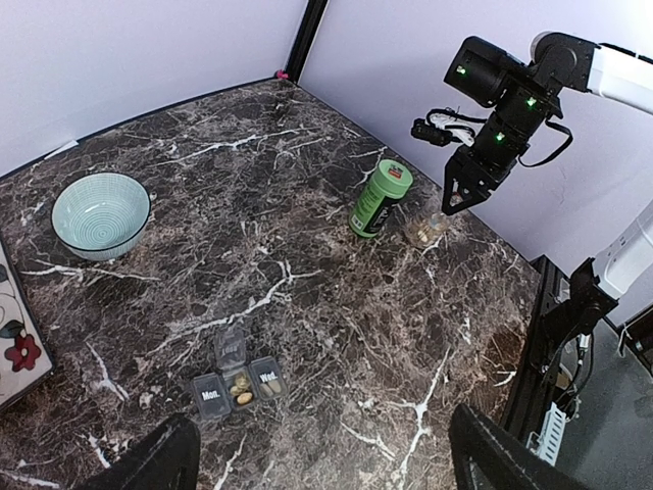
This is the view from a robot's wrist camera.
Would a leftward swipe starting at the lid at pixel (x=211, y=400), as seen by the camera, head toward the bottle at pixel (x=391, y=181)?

no

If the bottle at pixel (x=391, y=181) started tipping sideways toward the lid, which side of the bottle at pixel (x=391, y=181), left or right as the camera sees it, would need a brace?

left

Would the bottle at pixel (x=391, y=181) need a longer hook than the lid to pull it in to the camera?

yes

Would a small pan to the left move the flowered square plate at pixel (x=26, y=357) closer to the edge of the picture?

no

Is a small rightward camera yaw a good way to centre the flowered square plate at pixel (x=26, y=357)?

no

